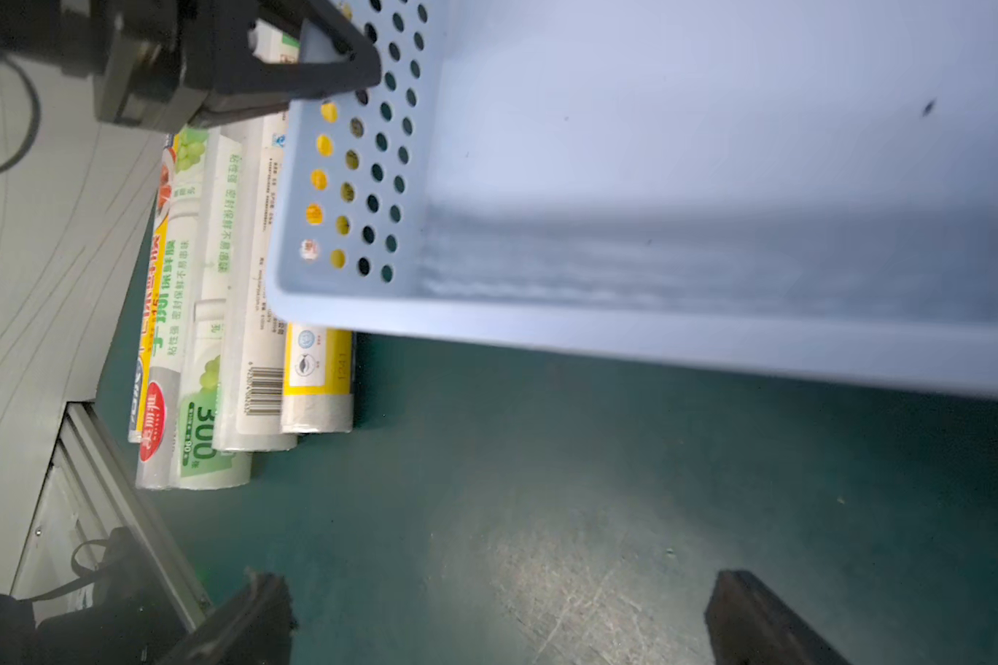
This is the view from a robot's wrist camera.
Question: Need depth of the basket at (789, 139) from the camera.
Answer: I'd say 0.189 metres.

Question: Fingertips to the red logo at (151, 434), what's the distance?
Answer: Approximately 0.338 metres.

Question: The basket: lateral and vertical shift needed to align the TCP?
Answer: I'd say 0.111 metres right and 0.065 metres up.

